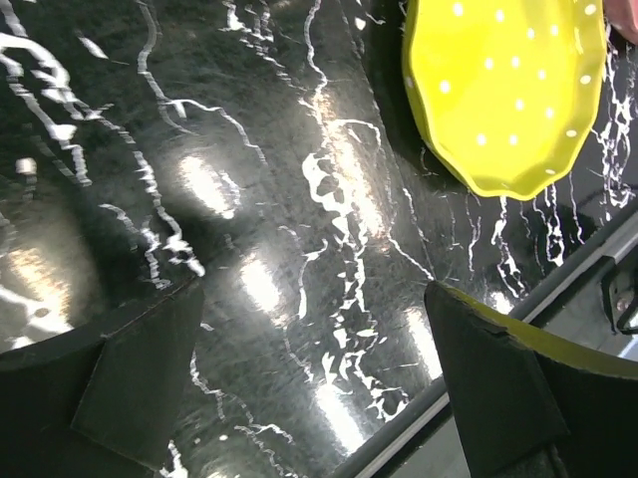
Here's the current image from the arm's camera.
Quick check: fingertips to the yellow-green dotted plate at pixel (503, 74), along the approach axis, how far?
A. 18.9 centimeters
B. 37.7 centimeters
A
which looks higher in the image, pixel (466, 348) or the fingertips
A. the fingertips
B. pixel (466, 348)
A
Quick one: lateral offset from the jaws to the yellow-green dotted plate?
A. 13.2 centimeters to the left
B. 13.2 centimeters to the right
B
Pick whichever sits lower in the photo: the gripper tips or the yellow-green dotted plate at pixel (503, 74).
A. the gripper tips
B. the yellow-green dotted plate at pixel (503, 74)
A
